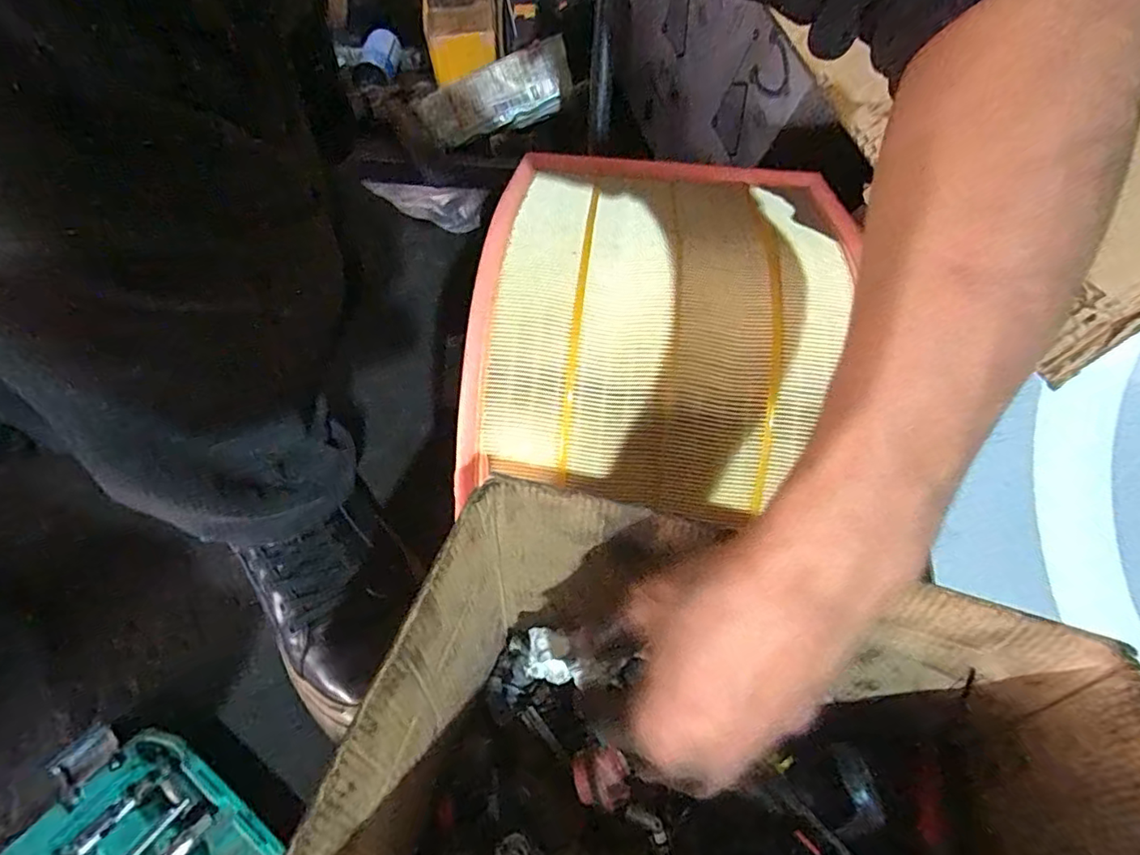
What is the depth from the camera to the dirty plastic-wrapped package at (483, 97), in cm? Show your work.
Opposite edges: (425, 131), (568, 65)
Physical span parallel to the image plane: about 18.4 cm
Apparent span = sqrt((568 - 425)^2 + (131 - 65)^2) = 157 px
Focal length: about 580 px
Depth = focal length * physical span / apparent span = 580 * 18.4 / 157 = 68.0 cm
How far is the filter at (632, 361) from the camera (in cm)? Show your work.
Opposite edges: (465, 338), (845, 338)
Physical span parallel to the image plane: about 26.5 cm
Apparent span = 845 - 465 = 380 px
Depth = focal length * physical span / apparent span = 580 * 26.5 / 380 = 40.4 cm
